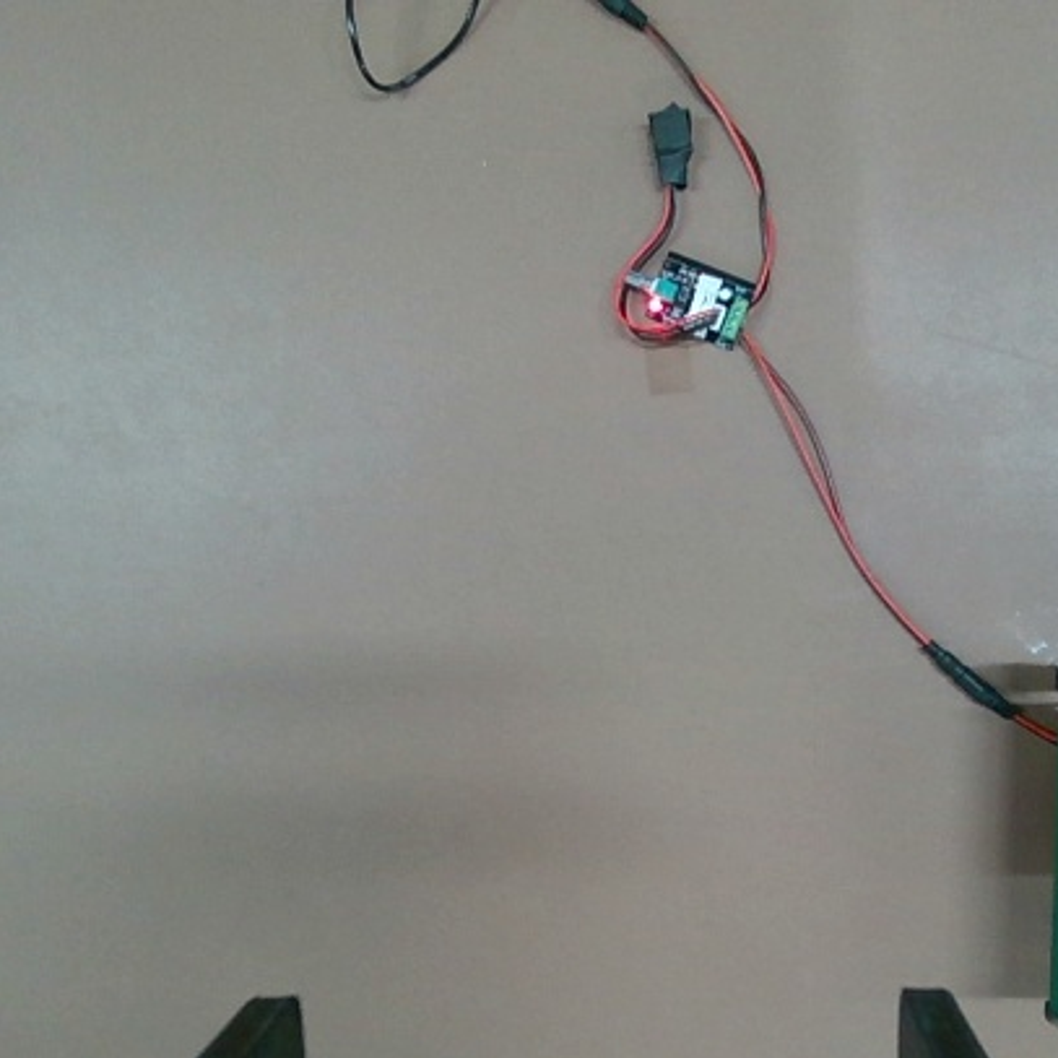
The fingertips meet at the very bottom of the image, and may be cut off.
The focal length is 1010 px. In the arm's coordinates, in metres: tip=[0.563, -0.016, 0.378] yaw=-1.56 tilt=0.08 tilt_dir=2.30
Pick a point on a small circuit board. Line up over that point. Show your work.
Small circuit board: at (690, 292)
Spot straight below the gripper: (693, 651)
Error right in the image ≈ 0.002 m
Error up in the image ≈ 0.187 m
Image right, in the arm's axes = (cos(yaw), sin(yaw)) = (cos(-1.56), sin(-1.56)) = (0.011, -1.000)
Image up, in the arm's axes = (-sin(yaw), cos(yaw)) = (1.000, 0.011)
Move = error right × image right + error up × image up = 0.002 × (0.011, -1.000) + 0.187 × (1.000, 0.011) = (0.187, 0.000) m
Goal = tip + move = (0.563, -0.016) + (0.187, 0.000) = (0.750, -0.016) m
Length of the move = √(0.187² + 0.000²) = 0.187 m
Already lined up (within 0.02 m)? 0.187 ≥ 0.02, so no
